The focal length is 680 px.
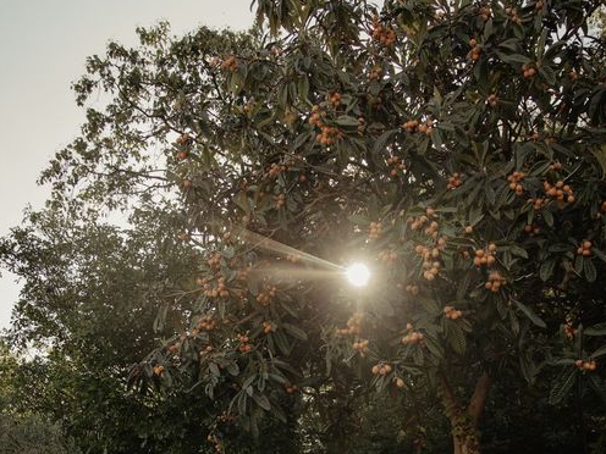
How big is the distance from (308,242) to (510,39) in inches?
118

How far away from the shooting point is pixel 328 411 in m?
9.47

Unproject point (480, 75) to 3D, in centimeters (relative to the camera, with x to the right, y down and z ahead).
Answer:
(165, -141, 632)

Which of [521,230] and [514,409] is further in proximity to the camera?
[514,409]

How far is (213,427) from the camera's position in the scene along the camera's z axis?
307 inches

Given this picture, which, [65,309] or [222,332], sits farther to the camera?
[65,309]

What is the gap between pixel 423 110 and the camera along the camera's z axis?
20.5 feet

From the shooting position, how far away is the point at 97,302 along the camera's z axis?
12.4 m

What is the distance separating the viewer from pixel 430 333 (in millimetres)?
5609

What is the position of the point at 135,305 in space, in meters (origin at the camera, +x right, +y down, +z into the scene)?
(-2.99, 1.40, 12.14)

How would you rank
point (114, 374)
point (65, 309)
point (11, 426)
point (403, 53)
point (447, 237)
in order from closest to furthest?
point (447, 237), point (403, 53), point (11, 426), point (114, 374), point (65, 309)

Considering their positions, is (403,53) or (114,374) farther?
(114,374)

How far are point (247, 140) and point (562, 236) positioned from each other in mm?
3279

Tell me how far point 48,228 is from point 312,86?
1140 centimetres

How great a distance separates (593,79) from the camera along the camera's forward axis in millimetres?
6754

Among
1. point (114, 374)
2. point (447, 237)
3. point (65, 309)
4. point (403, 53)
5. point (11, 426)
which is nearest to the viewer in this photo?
point (447, 237)

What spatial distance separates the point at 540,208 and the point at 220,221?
130 inches

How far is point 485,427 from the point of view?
488 inches

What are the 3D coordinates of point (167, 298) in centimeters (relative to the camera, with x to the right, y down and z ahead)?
(-149, 79, 755)

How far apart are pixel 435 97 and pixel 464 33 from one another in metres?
0.96

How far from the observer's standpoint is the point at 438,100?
6.01 m

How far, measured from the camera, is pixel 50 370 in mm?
14295

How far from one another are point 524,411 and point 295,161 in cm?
780
